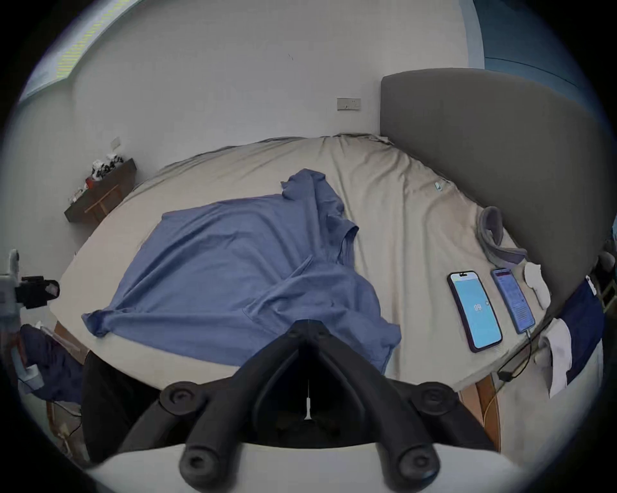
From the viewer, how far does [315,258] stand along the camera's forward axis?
0.339 meters

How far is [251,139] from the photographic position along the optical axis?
122.2cm

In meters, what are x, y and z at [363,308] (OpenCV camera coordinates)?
(0.082, 0.092, 0.253)

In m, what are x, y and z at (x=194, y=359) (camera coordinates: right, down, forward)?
(-0.175, 0.173, 0.211)

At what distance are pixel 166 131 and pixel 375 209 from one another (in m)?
1.724

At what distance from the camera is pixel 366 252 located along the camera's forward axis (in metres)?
0.351

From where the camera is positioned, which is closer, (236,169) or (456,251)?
(456,251)

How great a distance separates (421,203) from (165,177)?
4.704 feet

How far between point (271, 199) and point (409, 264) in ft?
1.334

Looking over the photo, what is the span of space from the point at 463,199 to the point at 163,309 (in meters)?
0.911

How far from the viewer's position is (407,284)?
0.286 m

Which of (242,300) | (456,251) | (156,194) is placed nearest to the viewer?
(242,300)

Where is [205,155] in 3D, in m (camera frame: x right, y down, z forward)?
(-0.802, -0.711, 1.168)

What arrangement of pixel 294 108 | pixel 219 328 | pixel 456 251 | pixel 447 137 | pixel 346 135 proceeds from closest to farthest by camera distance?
pixel 219 328 < pixel 456 251 < pixel 447 137 < pixel 294 108 < pixel 346 135

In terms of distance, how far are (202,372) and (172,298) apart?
0.170 metres

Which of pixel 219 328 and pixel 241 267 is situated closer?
pixel 219 328

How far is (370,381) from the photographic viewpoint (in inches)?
2.09

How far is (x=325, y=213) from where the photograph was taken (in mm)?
431

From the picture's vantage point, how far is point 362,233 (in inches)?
15.45

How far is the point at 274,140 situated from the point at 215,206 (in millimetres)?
970

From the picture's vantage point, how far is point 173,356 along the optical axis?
21.0 cm

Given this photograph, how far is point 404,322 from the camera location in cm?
23.9

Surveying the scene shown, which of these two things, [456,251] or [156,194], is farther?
[156,194]
